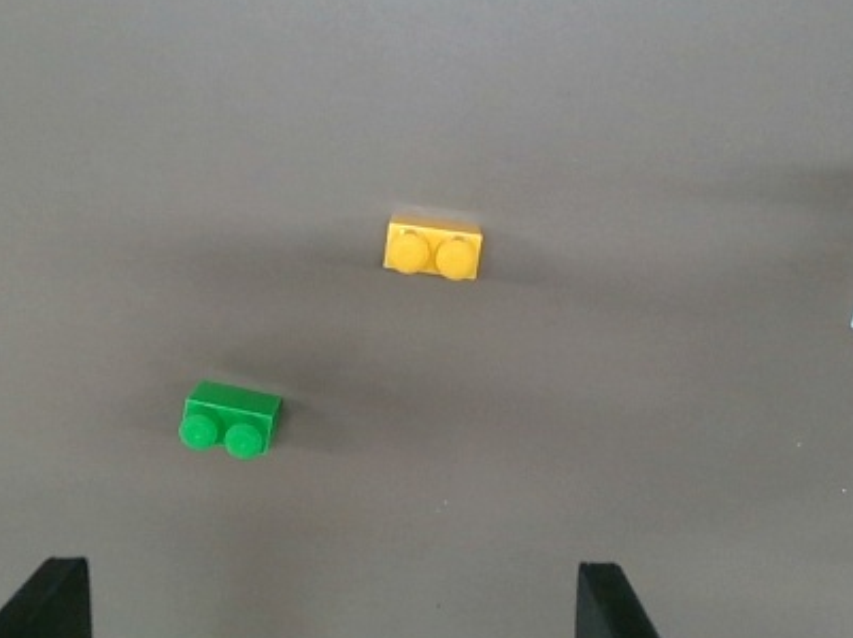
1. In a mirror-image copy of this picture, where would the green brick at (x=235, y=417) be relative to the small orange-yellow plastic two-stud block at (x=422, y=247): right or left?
right
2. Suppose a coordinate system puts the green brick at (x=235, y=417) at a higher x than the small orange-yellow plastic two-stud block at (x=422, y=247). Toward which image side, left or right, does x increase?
left
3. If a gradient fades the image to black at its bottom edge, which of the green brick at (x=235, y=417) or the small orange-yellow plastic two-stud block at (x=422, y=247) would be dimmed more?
the green brick
